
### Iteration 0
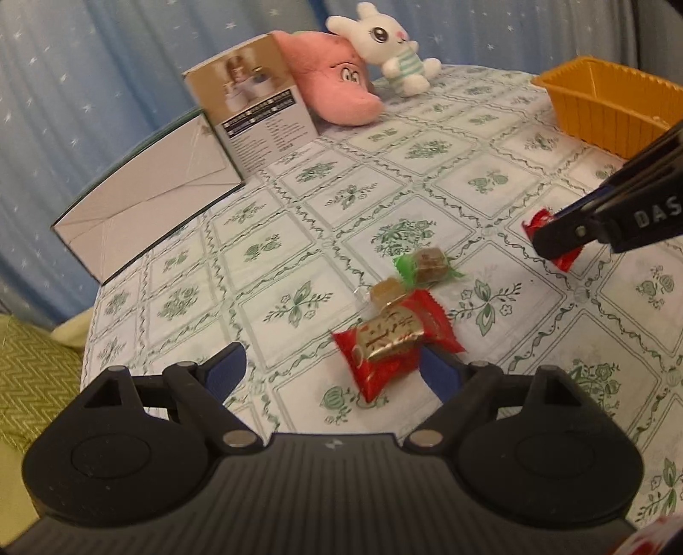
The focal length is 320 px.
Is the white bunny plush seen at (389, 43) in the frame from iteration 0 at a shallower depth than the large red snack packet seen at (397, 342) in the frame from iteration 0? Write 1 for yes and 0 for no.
0


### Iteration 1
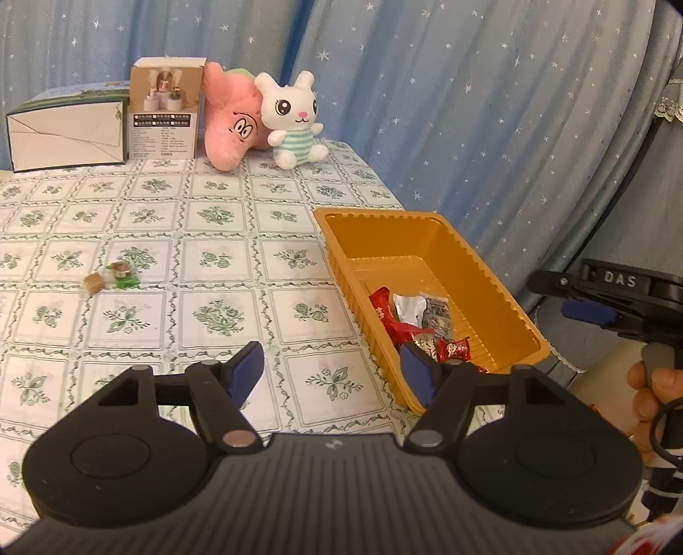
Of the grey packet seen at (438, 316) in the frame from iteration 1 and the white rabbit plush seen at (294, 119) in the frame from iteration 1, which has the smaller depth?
grey packet

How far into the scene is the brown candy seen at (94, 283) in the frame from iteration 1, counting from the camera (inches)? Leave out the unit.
10.9

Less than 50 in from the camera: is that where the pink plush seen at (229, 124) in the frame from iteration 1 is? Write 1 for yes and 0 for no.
1

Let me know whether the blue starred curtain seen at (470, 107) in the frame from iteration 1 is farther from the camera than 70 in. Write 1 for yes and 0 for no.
0

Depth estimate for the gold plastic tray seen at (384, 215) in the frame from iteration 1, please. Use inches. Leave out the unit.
16.9

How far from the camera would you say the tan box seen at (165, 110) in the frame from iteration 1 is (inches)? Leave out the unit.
18.0

